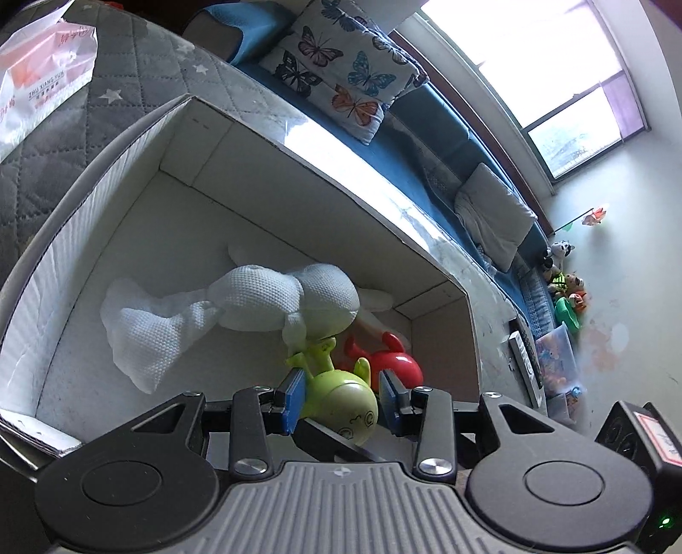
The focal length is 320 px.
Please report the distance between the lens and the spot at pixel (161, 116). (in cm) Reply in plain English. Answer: The spot at pixel (161, 116) sits about 12.0cm away.
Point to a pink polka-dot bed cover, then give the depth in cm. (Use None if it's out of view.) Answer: None
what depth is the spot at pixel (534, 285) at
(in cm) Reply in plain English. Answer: The spot at pixel (534, 285) sits about 200.6cm away.
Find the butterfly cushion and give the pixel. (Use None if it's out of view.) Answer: (341, 73)
